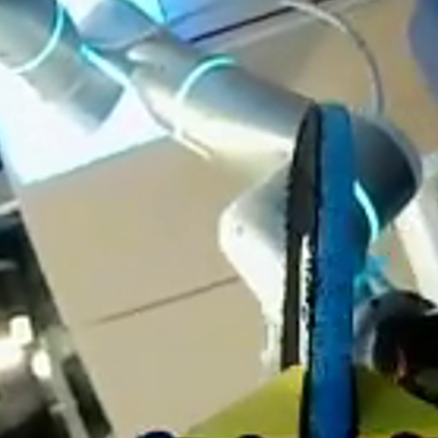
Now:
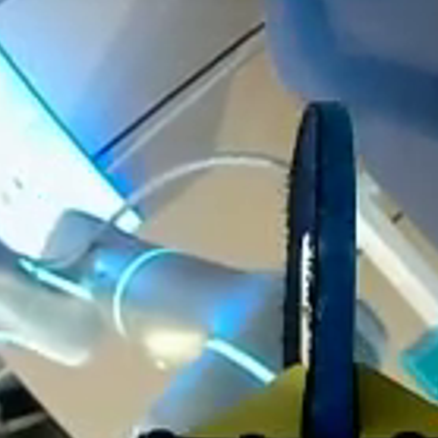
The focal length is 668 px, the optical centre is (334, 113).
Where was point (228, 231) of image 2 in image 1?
hidden
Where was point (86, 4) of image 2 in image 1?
out of view
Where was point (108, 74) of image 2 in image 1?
out of view
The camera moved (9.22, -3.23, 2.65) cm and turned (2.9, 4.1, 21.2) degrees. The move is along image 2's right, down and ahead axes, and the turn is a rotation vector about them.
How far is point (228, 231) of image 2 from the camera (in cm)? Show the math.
Match in image 1: hidden, so can't triangulate
Estimated depth: about 214.1 cm
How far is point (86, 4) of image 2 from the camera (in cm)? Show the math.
Match in image 1: out of view, so can't triangulate
Estimated depth: about 227.6 cm
